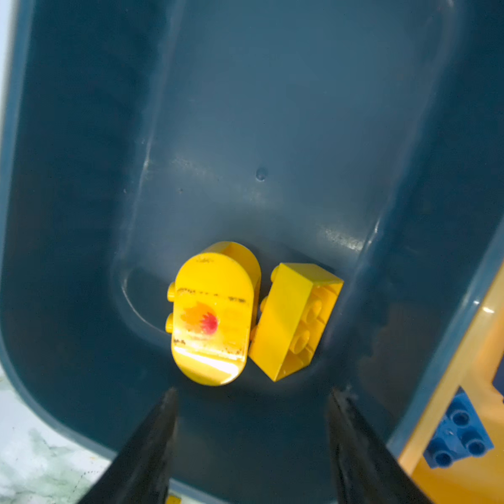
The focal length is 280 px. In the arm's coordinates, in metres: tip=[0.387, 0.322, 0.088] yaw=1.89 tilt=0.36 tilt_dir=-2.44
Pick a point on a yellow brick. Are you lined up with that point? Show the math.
Yellow brick: pixel (297, 318)
Going straight down, the gripper lands at: (257, 348)
Error right in the picture ~ 0.018 m
Error up in the picture ~ 0.016 m
Picture right, in the arm's axes = (cos(yaw), sin(yaw)) = (cos(1.89), sin(1.89)) = (-0.314, 0.949)
Picture up, in the arm's axes = (-sin(yaw), cos(yaw)) = (-0.949, -0.314)
Move = error right * picture right + error up * picture up = 0.018 * (-0.314, 0.949) + 0.016 * (-0.949, -0.314) = (-0.021, 0.012) m
Target = tip + move = (0.387, 0.322) + (-0.021, 0.012) = (0.366, 0.334) m
Length of the move = sqrt((-0.021)**2 + 0.012**2) = 0.024 m
Lined up (within 0.02 m)? 0.024 >= 0.02, so no
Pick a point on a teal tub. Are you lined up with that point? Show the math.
Teal tub: pixel (261, 109)
Going straight down, the gripper lands at: (257, 348)
Error right in the picture ~ -0.001 m
Error up in the picture ~ 0.108 m
Picture right, in the arm's axes = (cos(yaw), sin(yaw)) = (cos(1.89), sin(1.89)) = (-0.314, 0.949)
Picture up, in the arm's axes = (-sin(yaw), cos(yaw)) = (-0.949, -0.314)
Move = error right * picture right + error up * picture up = -0.001 * (-0.314, 0.949) + 0.108 * (-0.949, -0.314) = (-0.102, -0.035) m
Target = tip + move = (0.387, 0.322) + (-0.102, -0.035) = (0.285, 0.287) m
Length of the move = sqrt((-0.102)**2 + (-0.035)**2) = 0.108 m
Lined up (within 0.02 m)? 0.108 >= 0.02, so no
